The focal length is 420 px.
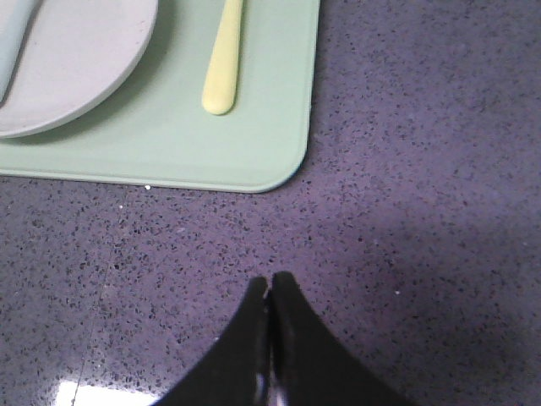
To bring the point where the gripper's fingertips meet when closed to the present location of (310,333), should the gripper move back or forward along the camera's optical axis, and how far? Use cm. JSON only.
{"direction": "back", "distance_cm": 3.4}

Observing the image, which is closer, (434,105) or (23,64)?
(434,105)

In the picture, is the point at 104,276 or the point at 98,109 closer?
the point at 104,276

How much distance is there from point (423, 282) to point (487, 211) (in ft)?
0.196

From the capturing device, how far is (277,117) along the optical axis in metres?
0.281

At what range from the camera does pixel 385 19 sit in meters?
0.303

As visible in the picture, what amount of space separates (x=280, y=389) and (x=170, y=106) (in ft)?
0.789

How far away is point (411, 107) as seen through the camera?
0.912 ft

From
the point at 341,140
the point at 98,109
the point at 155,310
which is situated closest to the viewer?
the point at 155,310

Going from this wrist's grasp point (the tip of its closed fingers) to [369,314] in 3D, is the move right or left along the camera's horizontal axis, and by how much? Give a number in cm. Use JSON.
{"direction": "right", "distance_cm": 5.5}

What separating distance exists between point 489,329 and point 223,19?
0.261 m

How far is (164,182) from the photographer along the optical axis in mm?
265

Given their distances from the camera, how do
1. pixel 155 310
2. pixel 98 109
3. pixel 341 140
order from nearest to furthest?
pixel 155 310 → pixel 341 140 → pixel 98 109

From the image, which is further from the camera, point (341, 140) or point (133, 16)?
point (133, 16)

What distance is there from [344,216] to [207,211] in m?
0.087

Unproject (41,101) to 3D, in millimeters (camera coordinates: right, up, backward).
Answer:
(-157, 64, -293)

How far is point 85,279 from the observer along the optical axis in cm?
25.9

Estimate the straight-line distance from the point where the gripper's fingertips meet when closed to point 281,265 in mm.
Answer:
136

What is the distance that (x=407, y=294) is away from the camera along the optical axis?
9.44 inches

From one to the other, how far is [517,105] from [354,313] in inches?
6.76

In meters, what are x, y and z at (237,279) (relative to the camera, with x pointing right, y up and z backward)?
(-0.019, -0.052, -0.251)

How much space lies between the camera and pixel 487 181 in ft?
0.845

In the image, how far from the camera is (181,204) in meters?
0.270

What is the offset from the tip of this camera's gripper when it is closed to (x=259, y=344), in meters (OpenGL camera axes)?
(-0.004, 0.003, 0.037)

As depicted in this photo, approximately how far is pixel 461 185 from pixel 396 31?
121 millimetres

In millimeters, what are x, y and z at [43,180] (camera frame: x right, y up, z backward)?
(-151, 9, -283)

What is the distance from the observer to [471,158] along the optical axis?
0.863ft
